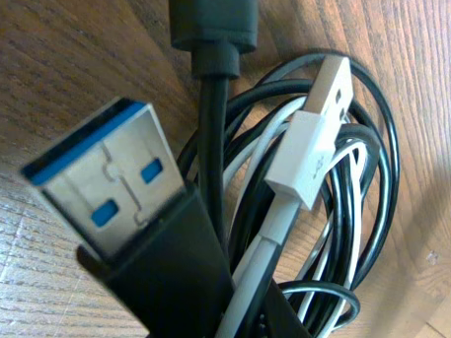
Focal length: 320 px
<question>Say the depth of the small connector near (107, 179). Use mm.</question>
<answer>45</answer>
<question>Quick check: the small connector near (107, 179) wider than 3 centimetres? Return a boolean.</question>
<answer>false</answer>
